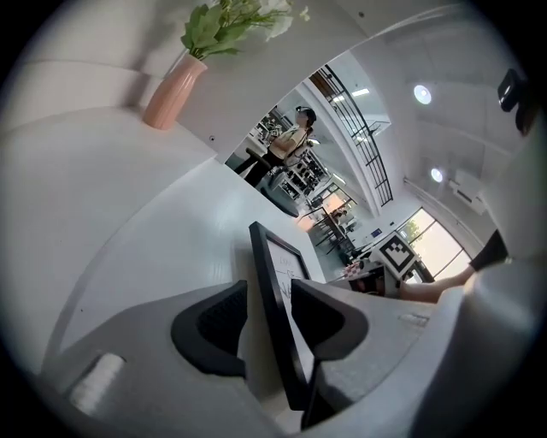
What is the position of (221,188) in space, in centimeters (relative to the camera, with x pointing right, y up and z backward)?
(-9.1, 5.2, -22.1)

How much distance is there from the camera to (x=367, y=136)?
3.735 m

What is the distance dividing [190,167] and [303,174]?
4.907 metres

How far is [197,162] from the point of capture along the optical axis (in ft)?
0.624

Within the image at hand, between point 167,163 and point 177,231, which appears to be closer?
point 177,231

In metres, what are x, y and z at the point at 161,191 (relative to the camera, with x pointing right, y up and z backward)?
(-0.119, 0.028, -0.113)

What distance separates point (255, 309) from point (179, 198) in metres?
0.152

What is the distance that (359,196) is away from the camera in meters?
5.072

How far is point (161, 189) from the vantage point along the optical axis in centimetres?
11.4

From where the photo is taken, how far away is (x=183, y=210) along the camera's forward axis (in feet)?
0.427

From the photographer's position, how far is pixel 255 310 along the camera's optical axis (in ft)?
0.386

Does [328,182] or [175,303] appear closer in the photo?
[175,303]

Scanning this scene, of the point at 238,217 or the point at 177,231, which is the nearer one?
the point at 177,231

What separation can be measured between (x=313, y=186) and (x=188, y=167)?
513.2 centimetres

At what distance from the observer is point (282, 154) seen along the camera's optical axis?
1502 millimetres

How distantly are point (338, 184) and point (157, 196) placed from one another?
582.8 cm

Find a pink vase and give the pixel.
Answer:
(174, 92)

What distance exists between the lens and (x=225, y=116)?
222mm
